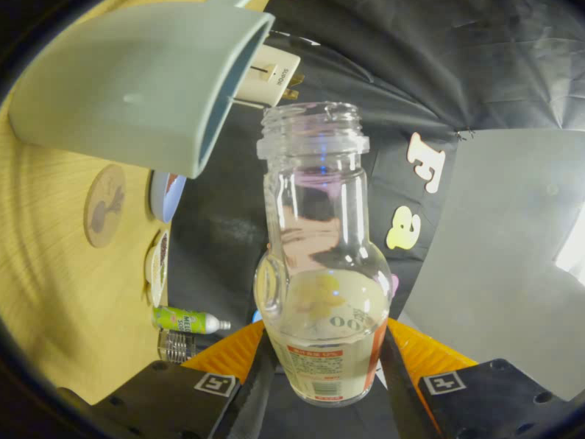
Input: Which is nearer to us in this shot, the bottle at (321, 258) or the surface at (239, 237)? Reply in plain English.
Output: Looks like the bottle at (321, 258).
Input: depth of the surface at (435, 112)
Reply in plain English.
Output: It's about 106.6 cm away.
Input: Could you check if the surface at (176, 339) is closer to the camera than 30 cm? Yes or no?
Output: No.
Input: Work out how far the surface at (149, 258) is from the camera's viewpoint. Reply in plain English.
Output: The surface at (149, 258) sits about 34.7 cm away.
